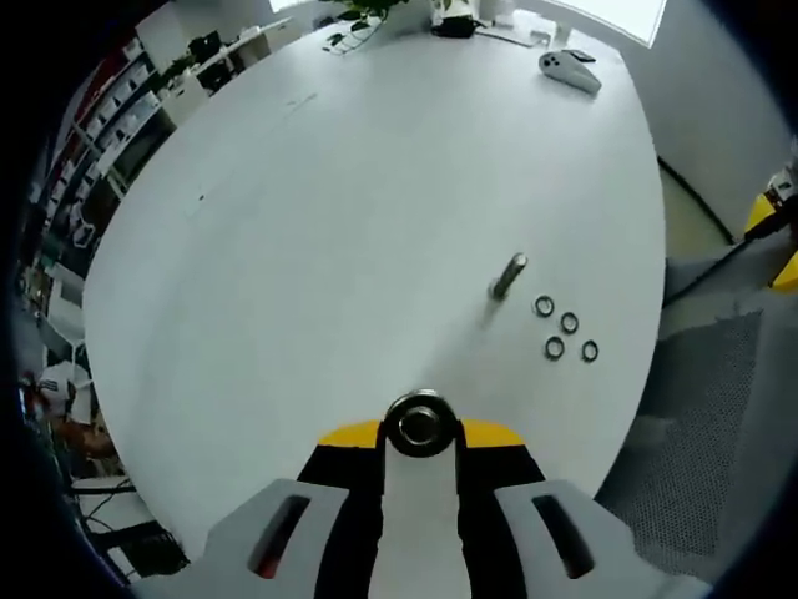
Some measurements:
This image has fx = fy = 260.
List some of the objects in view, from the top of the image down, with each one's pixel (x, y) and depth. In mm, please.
1. metal bolt: [499, 290], 193 mm
2. small metal ring: [544, 305], 201 mm
3. small metal ring: [569, 322], 195 mm
4. small metal ring: [554, 347], 190 mm
5. small metal ring: [590, 350], 187 mm

